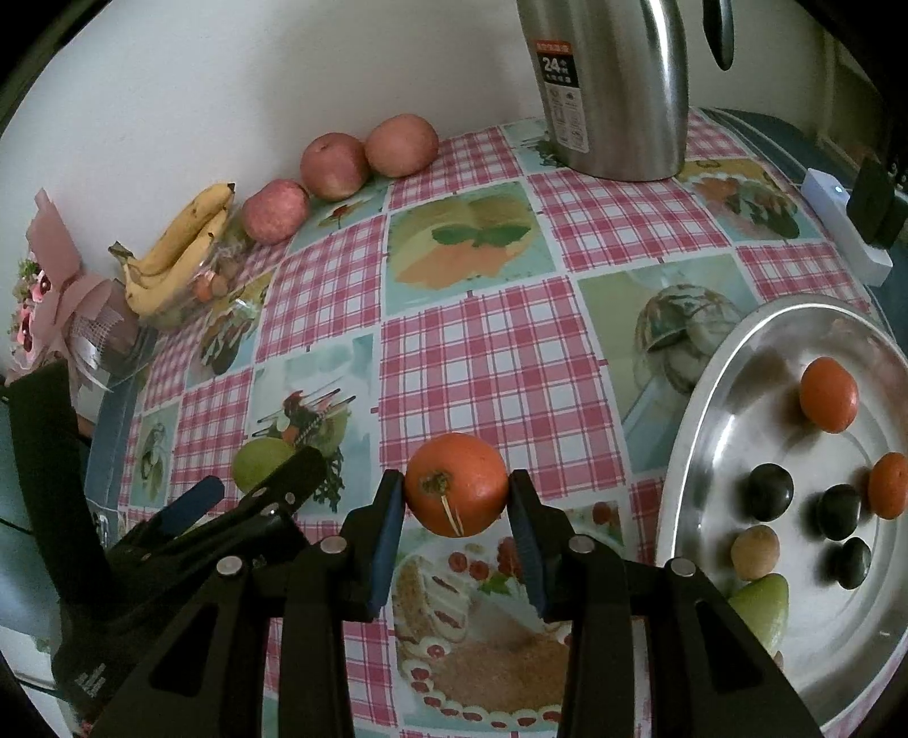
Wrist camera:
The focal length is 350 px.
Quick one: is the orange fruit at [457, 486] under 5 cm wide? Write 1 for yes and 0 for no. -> 1
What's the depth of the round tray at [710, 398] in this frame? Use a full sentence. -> The round tray at [710, 398] appears at a camera distance of 11 cm.
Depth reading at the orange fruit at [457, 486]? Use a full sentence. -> The orange fruit at [457, 486] lies at roughly 10 cm from the camera.
